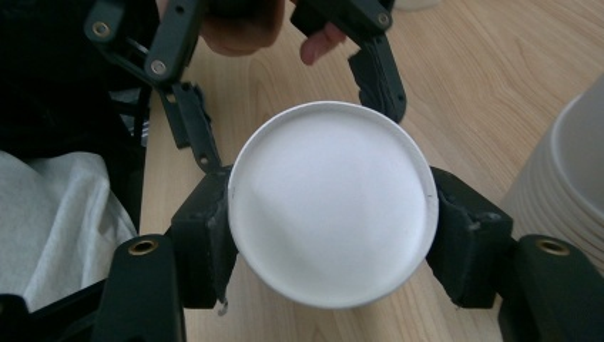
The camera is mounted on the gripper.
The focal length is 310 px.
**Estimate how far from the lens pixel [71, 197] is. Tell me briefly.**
The camera's distance to pixel [71, 197] comes out to 25.0 cm.

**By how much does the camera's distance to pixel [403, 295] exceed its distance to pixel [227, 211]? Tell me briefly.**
Relative to pixel [227, 211], pixel [403, 295] is further back by 10.2 cm.

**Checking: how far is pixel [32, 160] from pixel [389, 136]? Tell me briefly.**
The estimated distance from pixel [389, 136] to pixel [32, 160] is 39.0 cm.

